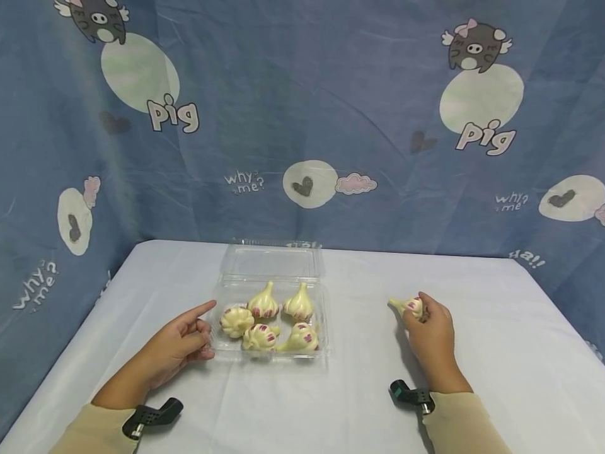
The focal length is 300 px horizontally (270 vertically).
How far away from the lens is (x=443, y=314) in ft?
1.811

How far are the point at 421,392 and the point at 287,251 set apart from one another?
426 millimetres

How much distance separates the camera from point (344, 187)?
2.258ft

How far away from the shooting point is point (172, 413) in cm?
43.2

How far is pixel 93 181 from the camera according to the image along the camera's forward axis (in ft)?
1.997

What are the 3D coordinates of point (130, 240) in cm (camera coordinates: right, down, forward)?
(-42.4, 3.7, 74.9)

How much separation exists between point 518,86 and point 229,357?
28.23 inches

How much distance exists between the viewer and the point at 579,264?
701mm

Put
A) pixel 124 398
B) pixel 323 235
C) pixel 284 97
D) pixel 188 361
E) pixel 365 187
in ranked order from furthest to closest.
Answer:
pixel 323 235
pixel 365 187
pixel 284 97
pixel 188 361
pixel 124 398

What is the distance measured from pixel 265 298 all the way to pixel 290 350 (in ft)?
0.379

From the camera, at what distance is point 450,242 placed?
0.776 metres

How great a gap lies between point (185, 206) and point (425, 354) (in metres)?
0.594

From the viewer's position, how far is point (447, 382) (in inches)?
18.25

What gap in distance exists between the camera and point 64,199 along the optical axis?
1.594 ft

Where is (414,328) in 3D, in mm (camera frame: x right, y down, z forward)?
(200, 202, 549)

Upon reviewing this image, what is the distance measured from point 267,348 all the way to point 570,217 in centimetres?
74.7

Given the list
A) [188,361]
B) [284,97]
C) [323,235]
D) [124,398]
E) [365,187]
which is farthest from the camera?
[323,235]

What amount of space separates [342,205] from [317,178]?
10.1cm

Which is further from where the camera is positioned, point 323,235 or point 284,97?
point 323,235

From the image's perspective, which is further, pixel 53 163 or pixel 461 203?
pixel 461 203

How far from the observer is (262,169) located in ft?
2.165

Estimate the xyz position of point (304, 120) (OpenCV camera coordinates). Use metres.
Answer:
(0.003, -0.228, 0.589)

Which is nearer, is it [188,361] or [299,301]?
[188,361]
